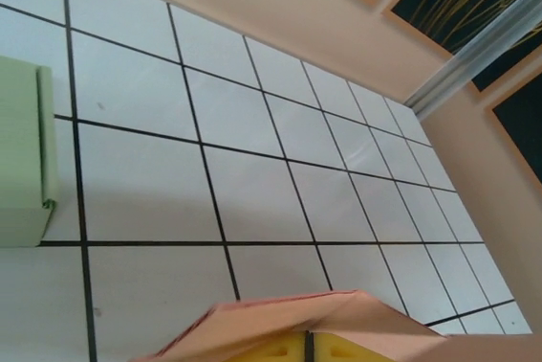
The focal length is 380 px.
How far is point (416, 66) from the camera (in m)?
0.702
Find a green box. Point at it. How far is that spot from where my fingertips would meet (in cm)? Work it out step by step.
Where the fingertips would meet: at (309, 351), depth ~ 9.4 cm
Green box: at (29, 156), depth ~ 19.9 cm
Forward = object depth - fingertip depth = 19.9 - 9.4 = 10.5 cm
Right of the fingertips ~ -14.7 cm
Down from the fingertips ~ -6.4 cm
Total distance = sqrt(forward**2 + right**2 + down**2) = sqrt(10.5**2 + (-14.7)**2 + (-6.4)**2) = 19.2 cm
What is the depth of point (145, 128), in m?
0.309
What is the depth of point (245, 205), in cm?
33.5
